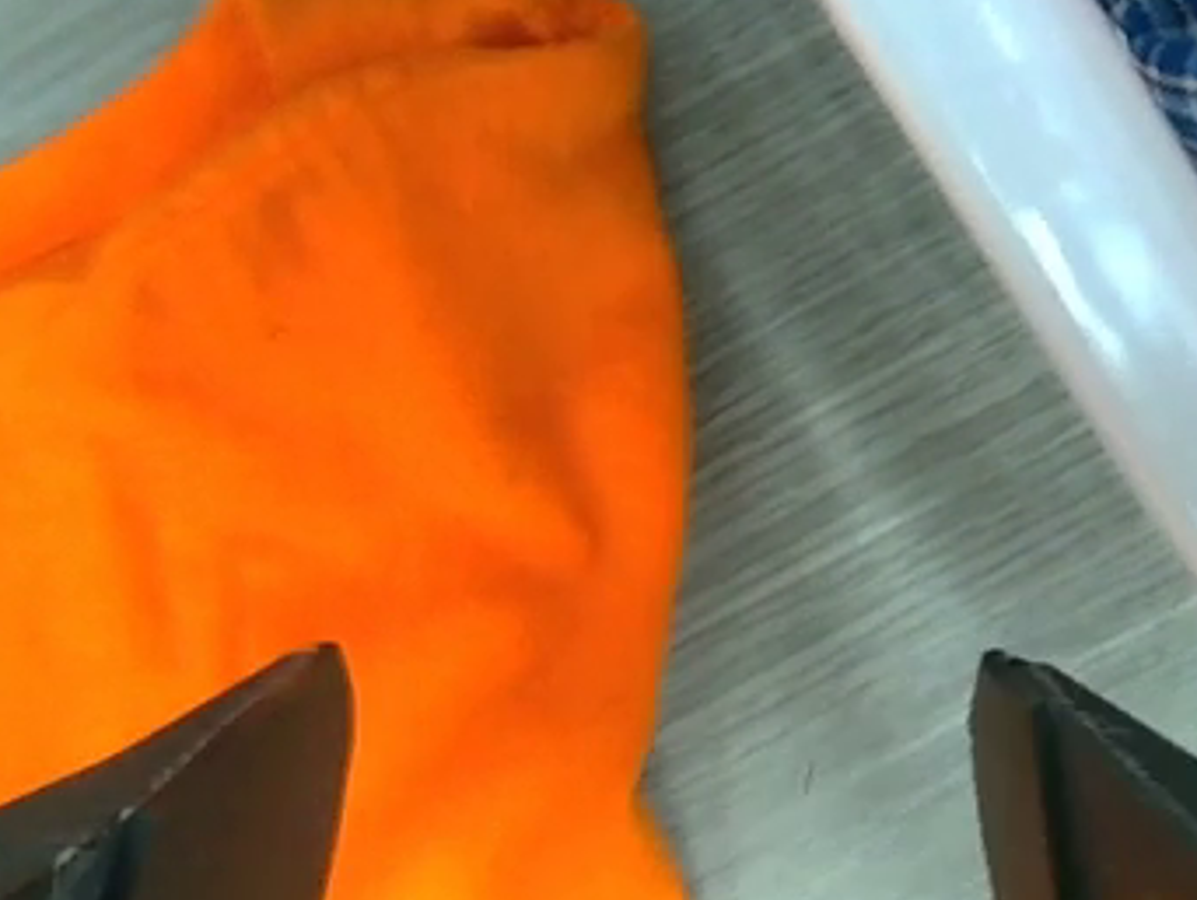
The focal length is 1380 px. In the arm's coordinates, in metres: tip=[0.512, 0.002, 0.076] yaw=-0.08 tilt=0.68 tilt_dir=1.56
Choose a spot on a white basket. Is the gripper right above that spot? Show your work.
White basket: pixel (1034, 180)
Where the gripper would land: (688, 584)
Error right in the picture: about 0.027 m
Error up in the picture: about 0.051 m
Picture right, in the arm's axes = (cos(yaw), sin(yaw)) = (cos(-0.08), sin(-0.08)) = (0.997, -0.080)
Picture up, in the arm's axes = (-sin(yaw), cos(yaw)) = (0.080, 0.997)
Move = error right * picture right + error up * picture up = 0.027 * (0.997, -0.080) + 0.051 * (0.080, 0.997) = (0.031, 0.049) m
Goal = tip + move = (0.512, 0.002) + (0.031, 0.049) = (0.543, 0.051) m
Length of the move = sqrt(0.031^2 + 0.049^2) = 0.058 m
Lined up (within 0.02 m)? 0.058 >= 0.02, so no
